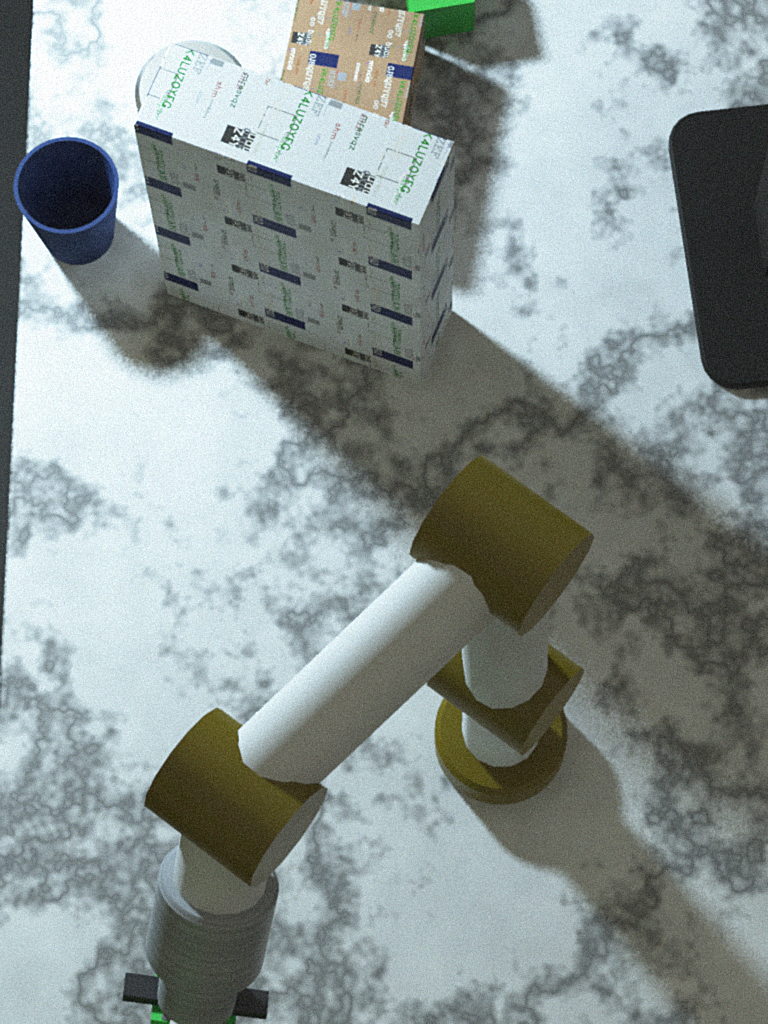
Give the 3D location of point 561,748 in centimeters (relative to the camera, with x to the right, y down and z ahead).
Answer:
(12.2, 16.3, 221.9)

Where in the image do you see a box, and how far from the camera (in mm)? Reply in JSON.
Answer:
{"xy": [299, 212], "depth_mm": 2122}

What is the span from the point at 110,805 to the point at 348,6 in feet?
2.01

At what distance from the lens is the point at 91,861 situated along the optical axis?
7.324ft

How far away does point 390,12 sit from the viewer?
2.37 metres

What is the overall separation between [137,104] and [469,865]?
2.017 ft

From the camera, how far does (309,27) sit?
2.37m

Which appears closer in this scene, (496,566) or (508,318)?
(496,566)

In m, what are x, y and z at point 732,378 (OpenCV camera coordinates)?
(0.252, -0.096, 2.328)

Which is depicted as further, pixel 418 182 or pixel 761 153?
pixel 761 153

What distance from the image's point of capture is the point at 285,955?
2.21 metres

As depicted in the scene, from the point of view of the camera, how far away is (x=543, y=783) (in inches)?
87.48

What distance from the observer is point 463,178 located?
2.39 m

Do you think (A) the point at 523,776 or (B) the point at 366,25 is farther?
(B) the point at 366,25

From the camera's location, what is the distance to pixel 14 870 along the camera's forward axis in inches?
87.84

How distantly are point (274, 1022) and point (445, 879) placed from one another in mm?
153

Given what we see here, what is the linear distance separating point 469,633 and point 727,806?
51.4cm

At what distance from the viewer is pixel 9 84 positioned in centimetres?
339.2
